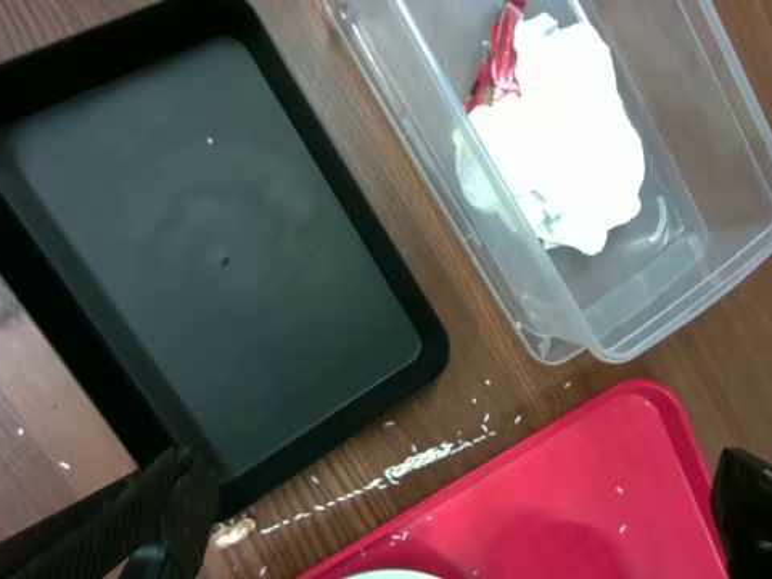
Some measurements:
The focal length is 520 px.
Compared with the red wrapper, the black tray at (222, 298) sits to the left in the photo.
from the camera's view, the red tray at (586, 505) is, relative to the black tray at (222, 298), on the right.
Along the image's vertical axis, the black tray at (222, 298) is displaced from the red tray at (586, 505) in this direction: up.
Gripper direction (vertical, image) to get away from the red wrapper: down.
